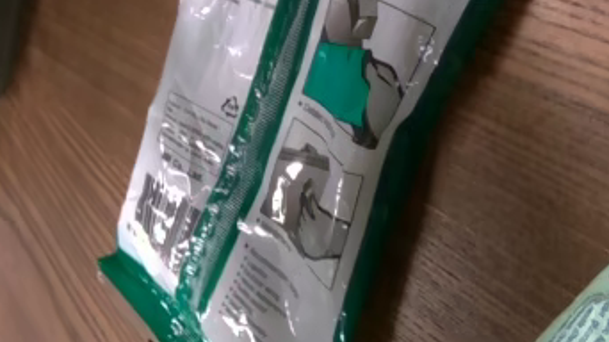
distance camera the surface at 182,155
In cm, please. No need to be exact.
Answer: 24
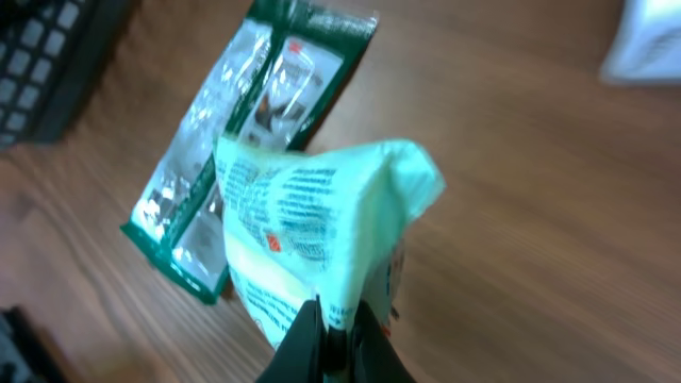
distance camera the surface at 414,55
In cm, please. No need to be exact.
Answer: 28
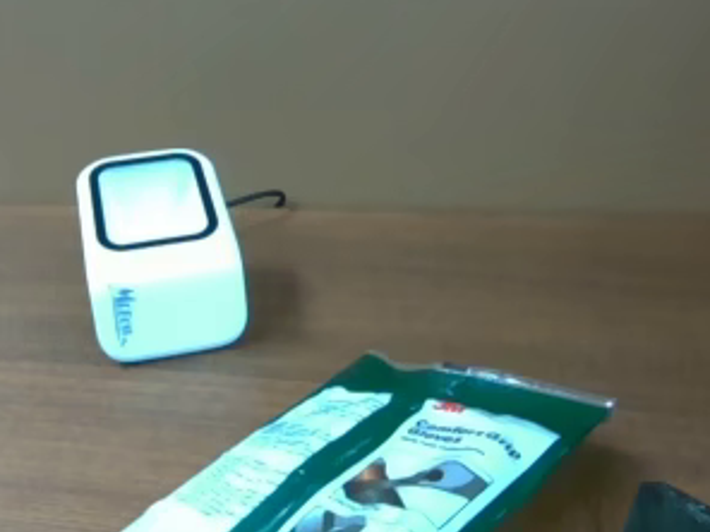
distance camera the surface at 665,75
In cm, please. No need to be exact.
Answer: 58
